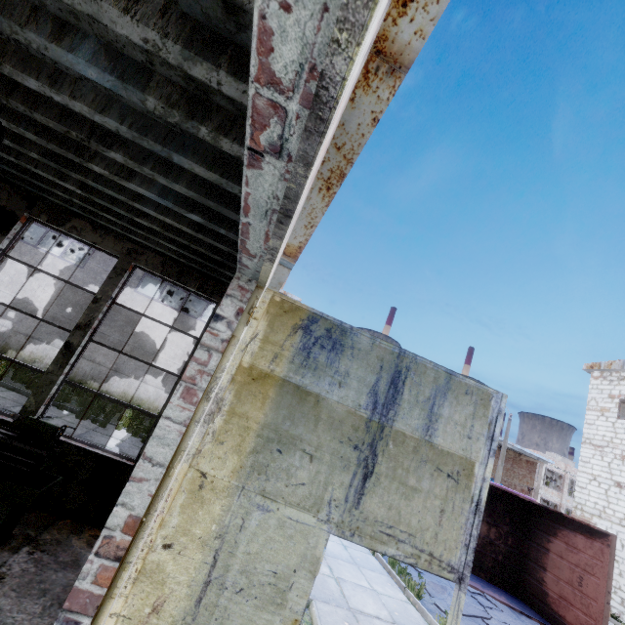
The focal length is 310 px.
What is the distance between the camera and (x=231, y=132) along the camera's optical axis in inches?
90.3

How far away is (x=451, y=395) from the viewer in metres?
3.15

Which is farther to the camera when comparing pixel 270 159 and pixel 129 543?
pixel 129 543

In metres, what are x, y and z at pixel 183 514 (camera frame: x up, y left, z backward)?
(-1.63, 1.04, -2.52)

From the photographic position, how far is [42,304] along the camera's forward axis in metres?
14.0

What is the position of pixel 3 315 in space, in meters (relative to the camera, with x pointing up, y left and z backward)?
(-0.15, 13.42, -13.57)

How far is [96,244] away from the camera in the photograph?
19.0 feet

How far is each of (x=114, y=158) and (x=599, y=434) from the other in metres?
22.8

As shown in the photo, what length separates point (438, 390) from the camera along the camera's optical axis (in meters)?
3.14

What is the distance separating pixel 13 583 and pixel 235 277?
169 inches

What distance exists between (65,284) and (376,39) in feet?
56.6

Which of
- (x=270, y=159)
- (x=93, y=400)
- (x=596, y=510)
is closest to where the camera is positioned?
(x=270, y=159)

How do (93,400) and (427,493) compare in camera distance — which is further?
(93,400)

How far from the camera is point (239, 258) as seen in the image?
2.70m

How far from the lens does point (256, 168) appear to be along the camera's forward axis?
1499 millimetres

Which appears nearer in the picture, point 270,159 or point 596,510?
point 270,159

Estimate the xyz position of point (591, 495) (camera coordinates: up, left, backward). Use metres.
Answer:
(-9.04, -13.76, -15.42)

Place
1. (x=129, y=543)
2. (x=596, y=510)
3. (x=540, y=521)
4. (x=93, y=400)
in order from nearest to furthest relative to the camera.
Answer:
(x=129, y=543) → (x=540, y=521) → (x=93, y=400) → (x=596, y=510)

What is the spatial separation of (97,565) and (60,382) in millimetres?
4068

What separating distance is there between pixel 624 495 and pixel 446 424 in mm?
18612

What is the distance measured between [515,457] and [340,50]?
2057 inches

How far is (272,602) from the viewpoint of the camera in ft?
8.18

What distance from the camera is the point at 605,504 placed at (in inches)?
581
